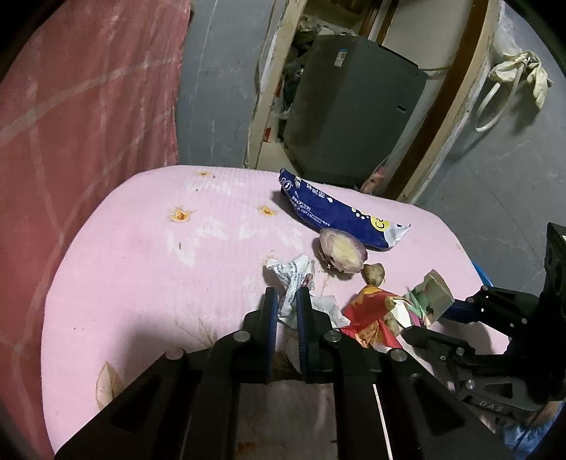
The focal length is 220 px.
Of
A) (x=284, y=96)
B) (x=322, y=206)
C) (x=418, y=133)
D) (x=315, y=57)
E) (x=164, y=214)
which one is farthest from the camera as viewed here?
(x=284, y=96)

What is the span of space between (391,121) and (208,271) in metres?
1.204

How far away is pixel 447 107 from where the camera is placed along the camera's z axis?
22.52 inches

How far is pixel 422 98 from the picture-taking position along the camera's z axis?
83.1cm

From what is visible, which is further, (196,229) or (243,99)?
(243,99)

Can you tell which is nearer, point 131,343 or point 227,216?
point 131,343

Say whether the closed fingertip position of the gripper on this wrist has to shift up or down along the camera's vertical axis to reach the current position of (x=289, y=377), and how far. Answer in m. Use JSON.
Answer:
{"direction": "down", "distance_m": 0.037}

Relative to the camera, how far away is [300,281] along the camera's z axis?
0.125 meters

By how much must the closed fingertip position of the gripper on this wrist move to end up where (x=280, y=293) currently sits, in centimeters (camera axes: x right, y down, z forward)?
(-0.2, -0.1, 0.0)

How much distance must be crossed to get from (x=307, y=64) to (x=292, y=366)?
145.0cm

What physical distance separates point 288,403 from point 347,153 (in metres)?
1.161

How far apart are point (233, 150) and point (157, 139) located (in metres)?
0.283

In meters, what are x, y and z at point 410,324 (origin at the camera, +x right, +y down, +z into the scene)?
(0.098, 0.067, 0.139)

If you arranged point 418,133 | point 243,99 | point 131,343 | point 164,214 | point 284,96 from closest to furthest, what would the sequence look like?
point 131,343 < point 164,214 < point 243,99 < point 418,133 < point 284,96

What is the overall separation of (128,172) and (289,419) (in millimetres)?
322

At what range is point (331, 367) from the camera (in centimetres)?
6.6

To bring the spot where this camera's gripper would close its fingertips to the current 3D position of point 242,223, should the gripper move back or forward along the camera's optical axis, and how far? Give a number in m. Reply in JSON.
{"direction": "forward", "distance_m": 0.025}

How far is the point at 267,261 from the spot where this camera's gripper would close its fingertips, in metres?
0.026

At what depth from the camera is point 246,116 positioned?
504mm

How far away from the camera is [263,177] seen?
207 millimetres

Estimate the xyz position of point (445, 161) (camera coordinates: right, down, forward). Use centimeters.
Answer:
(69.0, -33.0, 70.1)

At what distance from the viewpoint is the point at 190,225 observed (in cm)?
13.7

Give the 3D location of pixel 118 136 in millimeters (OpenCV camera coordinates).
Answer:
(-195, -121, 178)

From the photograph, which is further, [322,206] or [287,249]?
[322,206]

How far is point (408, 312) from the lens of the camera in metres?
0.145

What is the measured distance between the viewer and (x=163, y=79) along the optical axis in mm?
246
